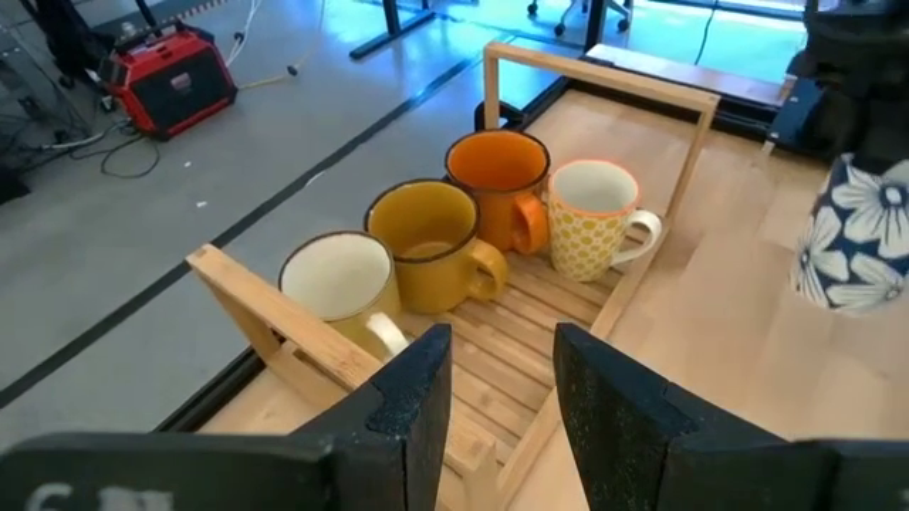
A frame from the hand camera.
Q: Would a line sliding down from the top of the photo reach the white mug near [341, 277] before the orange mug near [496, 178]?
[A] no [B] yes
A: A
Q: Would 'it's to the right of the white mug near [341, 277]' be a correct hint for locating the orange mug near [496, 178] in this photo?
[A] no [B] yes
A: B
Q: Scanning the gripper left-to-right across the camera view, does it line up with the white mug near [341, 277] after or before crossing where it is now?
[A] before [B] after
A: A
